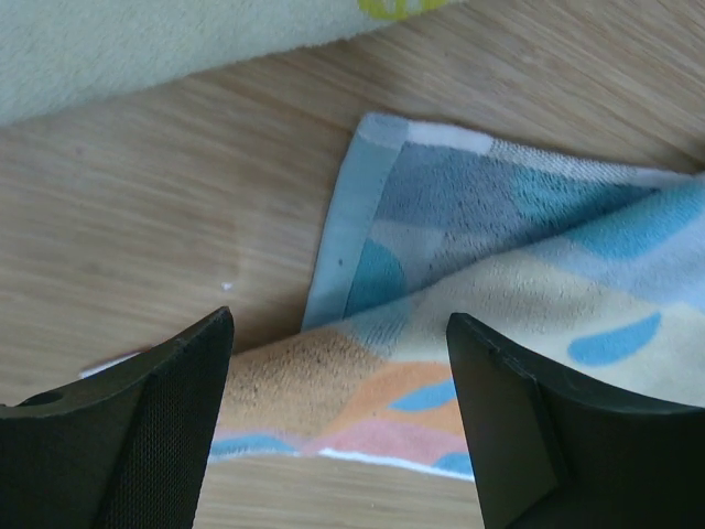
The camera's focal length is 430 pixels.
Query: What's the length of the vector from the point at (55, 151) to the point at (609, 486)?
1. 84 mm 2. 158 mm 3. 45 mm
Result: 2
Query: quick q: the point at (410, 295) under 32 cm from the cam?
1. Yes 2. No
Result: 1
